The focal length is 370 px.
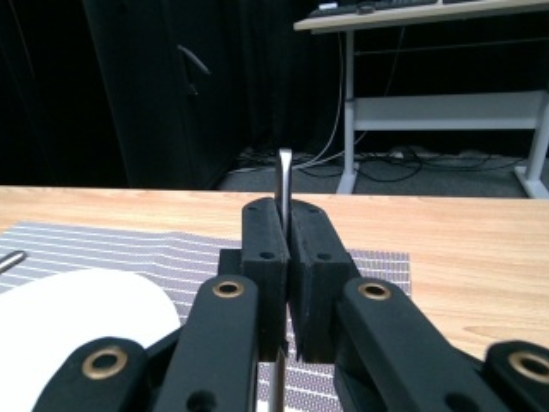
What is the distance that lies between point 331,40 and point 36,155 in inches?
53.21

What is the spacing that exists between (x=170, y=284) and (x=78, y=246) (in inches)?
5.39

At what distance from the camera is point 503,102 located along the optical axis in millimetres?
1473

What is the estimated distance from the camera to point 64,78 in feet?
4.091

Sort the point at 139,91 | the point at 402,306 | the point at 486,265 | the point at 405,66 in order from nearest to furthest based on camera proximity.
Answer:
1. the point at 402,306
2. the point at 486,265
3. the point at 139,91
4. the point at 405,66

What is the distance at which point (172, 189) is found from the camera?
1598 mm

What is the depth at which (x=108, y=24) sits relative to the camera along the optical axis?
1.227m

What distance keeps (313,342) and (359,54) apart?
1.666 metres

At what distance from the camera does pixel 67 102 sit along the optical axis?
4.238 ft

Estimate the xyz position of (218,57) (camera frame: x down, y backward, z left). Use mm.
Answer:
(-694, -1727, 262)

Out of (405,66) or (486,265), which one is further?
(405,66)

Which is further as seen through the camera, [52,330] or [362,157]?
[362,157]

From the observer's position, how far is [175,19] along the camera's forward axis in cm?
134.6

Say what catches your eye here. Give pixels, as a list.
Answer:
- thin metal handle (283, 193)

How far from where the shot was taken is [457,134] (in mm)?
1844

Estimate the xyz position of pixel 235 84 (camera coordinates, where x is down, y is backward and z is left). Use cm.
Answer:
(-63.2, -193.8, 20.4)

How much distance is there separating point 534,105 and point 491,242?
1.438 m

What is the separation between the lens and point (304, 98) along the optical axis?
1901 mm
